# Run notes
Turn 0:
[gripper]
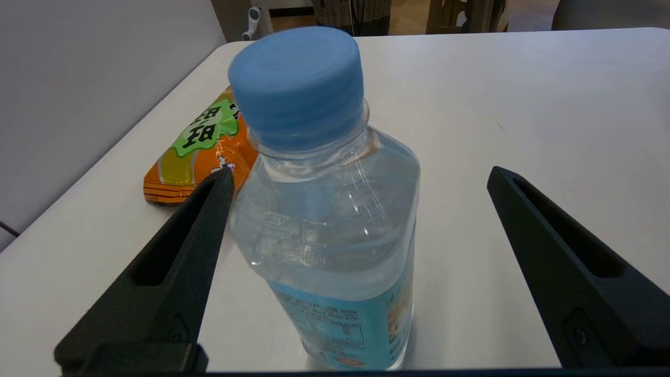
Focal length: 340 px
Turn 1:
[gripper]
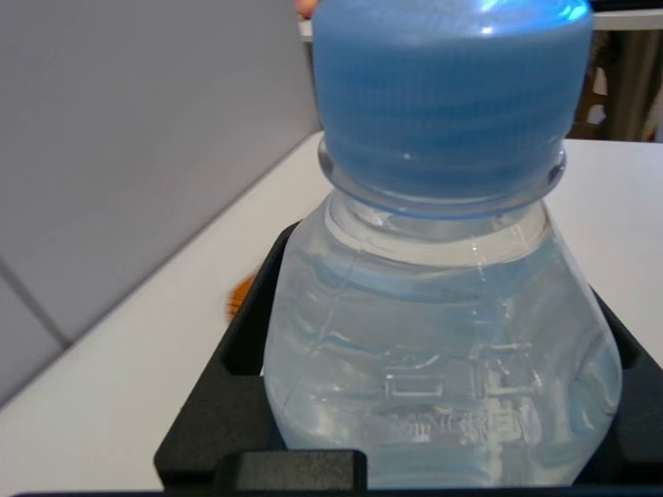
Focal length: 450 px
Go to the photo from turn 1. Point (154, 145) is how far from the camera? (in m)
Roughly 0.393 metres.

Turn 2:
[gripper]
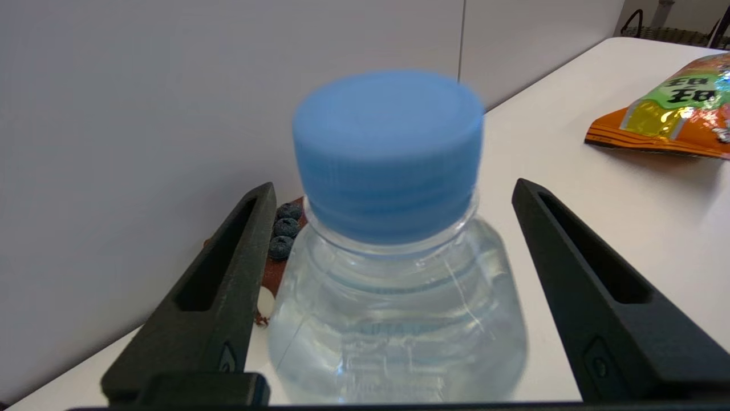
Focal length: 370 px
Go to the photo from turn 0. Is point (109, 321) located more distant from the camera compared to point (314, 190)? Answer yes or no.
No.

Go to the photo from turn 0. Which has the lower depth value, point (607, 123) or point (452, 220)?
Point (452, 220).

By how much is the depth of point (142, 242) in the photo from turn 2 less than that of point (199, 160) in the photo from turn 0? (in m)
0.050 metres.

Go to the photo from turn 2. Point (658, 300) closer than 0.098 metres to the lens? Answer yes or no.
Yes.

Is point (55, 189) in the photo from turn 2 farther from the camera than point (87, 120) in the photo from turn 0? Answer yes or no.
No.

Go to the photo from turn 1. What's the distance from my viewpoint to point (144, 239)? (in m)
Roughly 0.397 metres.

